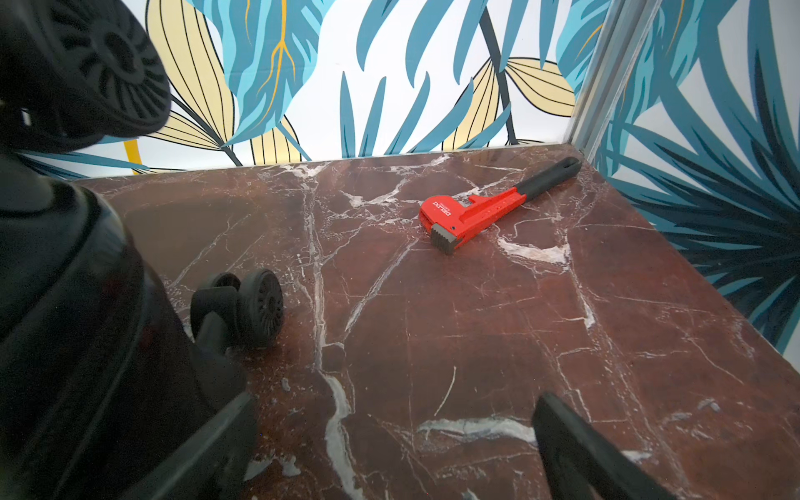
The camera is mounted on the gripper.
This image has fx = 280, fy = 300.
Query: Which arrow key, left or right, moves a cursor on this image from the red pipe wrench near 454,223 toward the small wheel near 226,278?
Result: left
Query: If the image were rotated 180 degrees, which side of the small wheel near 226,278 would the red pipe wrench near 454,223 be on, left or right?
Result: left
